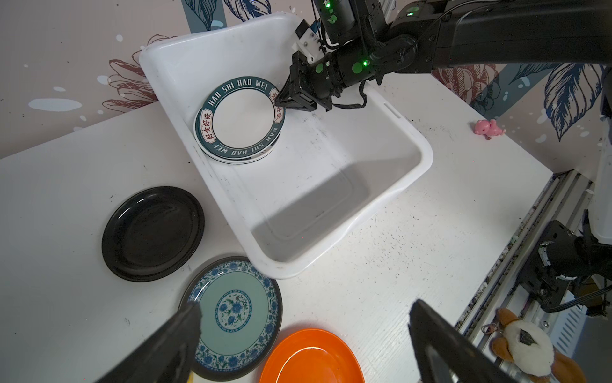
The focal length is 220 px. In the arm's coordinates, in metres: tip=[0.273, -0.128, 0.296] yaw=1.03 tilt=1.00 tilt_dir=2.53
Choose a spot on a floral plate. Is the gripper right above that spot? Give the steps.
Floral plate: at (236, 296)
Going straight down, the gripper lands at: (282, 318)
Gap right in the picture ≈ -0.072 m
Gap up in the picture ≈ 0.029 m
Picture right, in the arm's axes = (cos(yaw), sin(yaw)) = (cos(1.03), sin(1.03)) = (0.515, 0.857)
Picture up, in the arm's axes = (-sin(yaw), cos(yaw)) = (-0.857, 0.515)
Move = gap right * picture right + gap up * picture up = -0.072 * (0.515, 0.857) + 0.029 * (-0.857, 0.515) = (-0.062, -0.047) m
New position = tip + move = (0.273, -0.128) + (-0.062, -0.047) = (0.211, -0.175) m
Length of the move = sqrt((-0.062)^2 + (-0.047)^2) = 0.078 m
Lined up (within 0.02 m)? 0.078 >= 0.02, so no
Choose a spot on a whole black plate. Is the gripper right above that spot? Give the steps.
Whole black plate: at (154, 230)
Going straight down, the gripper lands at: (282, 318)
Gap right in the picture ≈ -0.221 m
Gap up in the picture ≈ 0.121 m
Picture right, in the arm's axes = (cos(yaw), sin(yaw)) = (cos(1.03), sin(1.03)) = (0.515, 0.857)
Picture up, in the arm's axes = (-sin(yaw), cos(yaw)) = (-0.857, 0.515)
Move = gap right * picture right + gap up * picture up = -0.221 * (0.515, 0.857) + 0.121 * (-0.857, 0.515) = (-0.218, -0.127) m
New position = tip + move = (0.273, -0.128) + (-0.218, -0.127) = (0.055, -0.255) m
Length of the move = sqrt((-0.218)^2 + (-0.127)^2) = 0.252 m
Lined up (within 0.02 m)? 0.252 >= 0.02, so no
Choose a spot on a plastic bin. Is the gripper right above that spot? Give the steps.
Plastic bin: at (345, 158)
Going straight down, the gripper lands at: (282, 318)
Gap right in the picture ≈ 0.128 m
Gap up in the picture ≈ 0.290 m
Picture right, in the arm's axes = (cos(yaw), sin(yaw)) = (cos(1.03), sin(1.03)) = (0.515, 0.857)
Picture up, in the arm's axes = (-sin(yaw), cos(yaw)) = (-0.857, 0.515)
Move = gap right * picture right + gap up * picture up = 0.128 * (0.515, 0.857) + 0.290 * (-0.857, 0.515) = (-0.183, 0.259) m
New position = tip + move = (0.273, -0.128) + (-0.183, 0.259) = (0.090, 0.131) m
Length of the move = sqrt((-0.183)^2 + 0.259^2) = 0.317 m
Lined up (within 0.02 m)? 0.317 >= 0.02, so no
